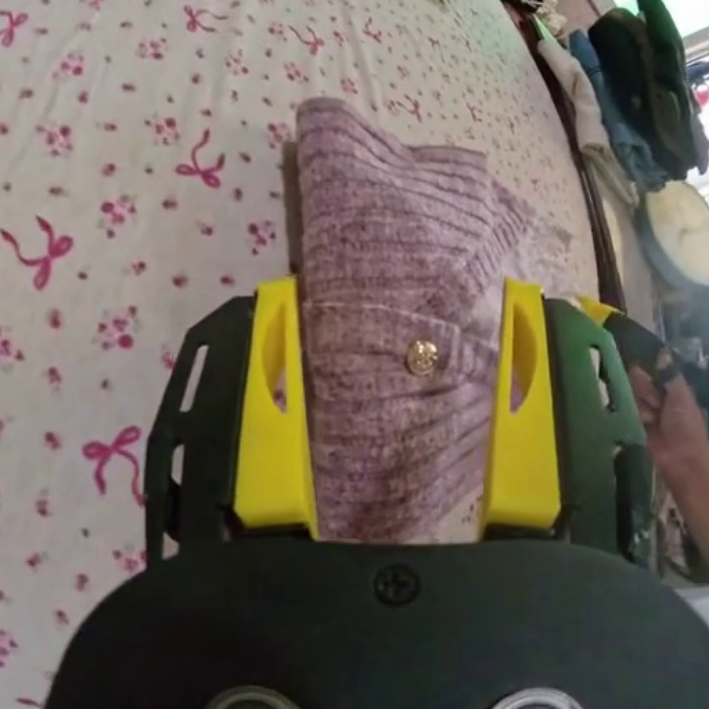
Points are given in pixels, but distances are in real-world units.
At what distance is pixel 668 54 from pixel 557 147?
0.263 m

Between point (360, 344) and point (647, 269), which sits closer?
point (360, 344)

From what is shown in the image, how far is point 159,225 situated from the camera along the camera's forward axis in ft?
0.486

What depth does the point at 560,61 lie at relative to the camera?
495 millimetres

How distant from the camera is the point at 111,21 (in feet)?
0.421

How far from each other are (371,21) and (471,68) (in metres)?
0.163

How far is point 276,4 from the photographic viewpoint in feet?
0.630

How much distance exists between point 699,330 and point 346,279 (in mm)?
989

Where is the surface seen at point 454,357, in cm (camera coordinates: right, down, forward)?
(4.7, 0.2, 17.9)

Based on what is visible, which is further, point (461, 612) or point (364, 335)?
point (364, 335)

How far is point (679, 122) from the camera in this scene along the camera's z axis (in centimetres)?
42.5

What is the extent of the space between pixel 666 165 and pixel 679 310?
15.85 inches

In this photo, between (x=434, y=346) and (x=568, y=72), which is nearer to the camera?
(x=434, y=346)

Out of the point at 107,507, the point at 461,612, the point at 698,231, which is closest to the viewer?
the point at 461,612

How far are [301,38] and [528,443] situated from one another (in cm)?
27.1

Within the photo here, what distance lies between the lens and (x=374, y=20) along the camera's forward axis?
25.4 cm

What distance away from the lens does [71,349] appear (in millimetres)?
124

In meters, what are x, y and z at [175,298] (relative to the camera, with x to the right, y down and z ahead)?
(-0.074, -0.021, 0.151)

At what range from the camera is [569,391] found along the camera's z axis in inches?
3.12

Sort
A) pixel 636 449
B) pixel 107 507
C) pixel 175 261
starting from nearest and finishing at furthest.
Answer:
pixel 636 449, pixel 107 507, pixel 175 261

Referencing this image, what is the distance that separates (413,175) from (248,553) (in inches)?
7.47

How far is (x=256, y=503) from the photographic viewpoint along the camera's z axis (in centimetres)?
7.1

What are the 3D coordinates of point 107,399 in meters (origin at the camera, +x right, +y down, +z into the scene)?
(-0.092, 0.020, 0.131)
